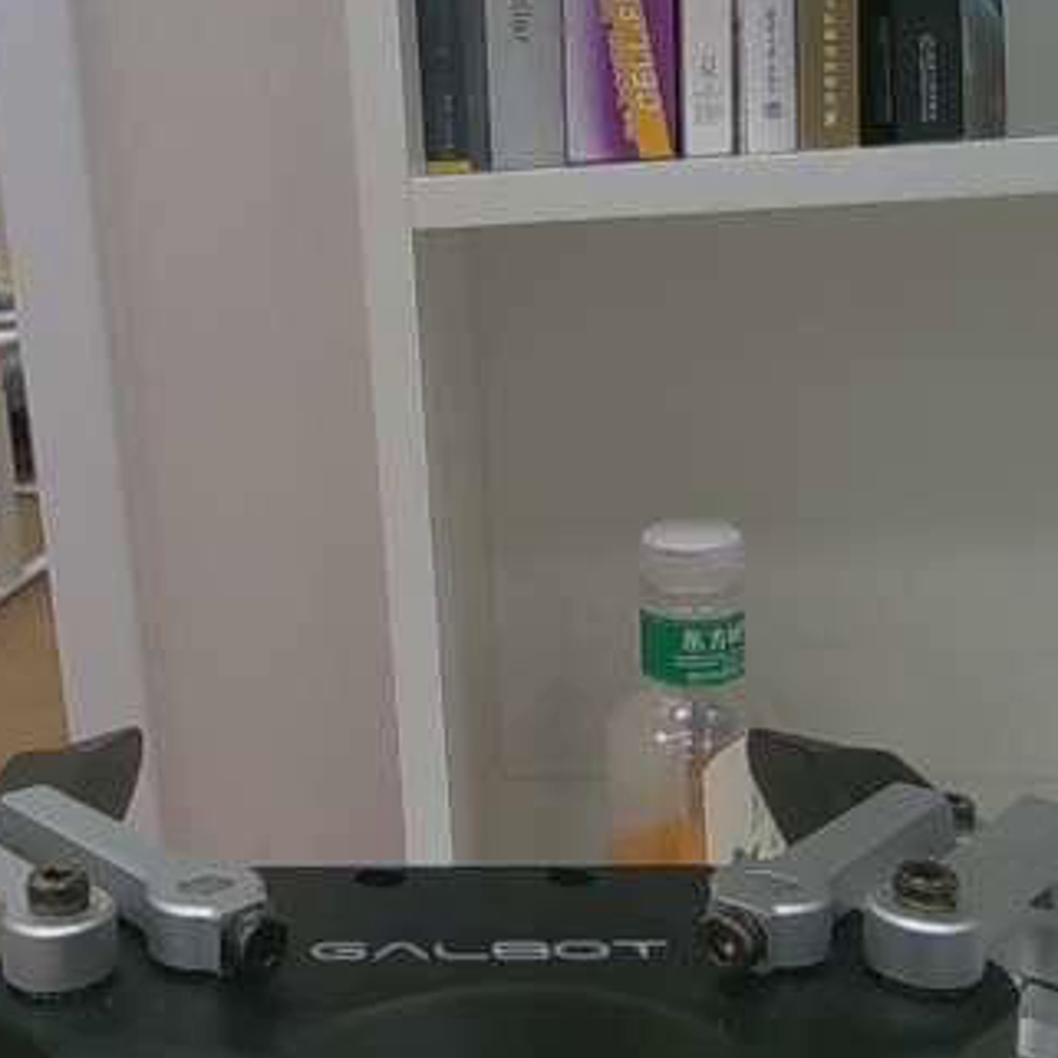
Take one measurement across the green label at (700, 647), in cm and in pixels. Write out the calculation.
Real size ≈ 3.7 cm
Edge pixels: (644, 647), (743, 647)
Size in pixels = 743 − 644 = 99 px
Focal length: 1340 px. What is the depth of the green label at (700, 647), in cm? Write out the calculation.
Distance from the camera = focal length × real size / size in pixels = 1340 × 3.7 / 99 = 50.1 cm
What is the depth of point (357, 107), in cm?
45.1
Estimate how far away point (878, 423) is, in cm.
69.1
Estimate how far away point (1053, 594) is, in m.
0.700
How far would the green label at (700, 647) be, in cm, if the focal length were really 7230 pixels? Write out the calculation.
Distance from the camera = focal length × real size / size in pixels = 7230 × 3.7 / 99 = 270.2 cm
